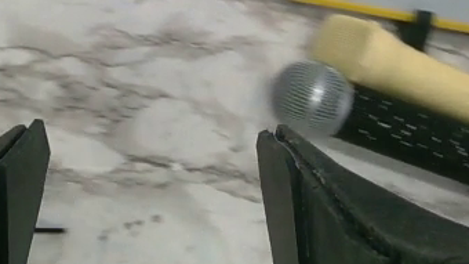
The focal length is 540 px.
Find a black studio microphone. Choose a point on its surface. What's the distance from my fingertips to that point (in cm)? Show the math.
Where the fingertips would meet: pixel (155, 138), depth ≈ 14.9 cm
Black studio microphone: pixel (315, 98), depth ≈ 34.1 cm
Ahead = object depth - fingertip depth = 34.1 - 14.9 = 19.2 cm
Right of the fingertips ≈ 9.3 cm
Down from the fingertips ≈ 0.0 cm
Straight-line distance = √(ahead² + right² + down²) = √(19.2² + 9.3² + 0.0²) = 21.3 cm
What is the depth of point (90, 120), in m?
0.384
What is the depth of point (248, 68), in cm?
40.2
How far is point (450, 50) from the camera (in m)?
0.409
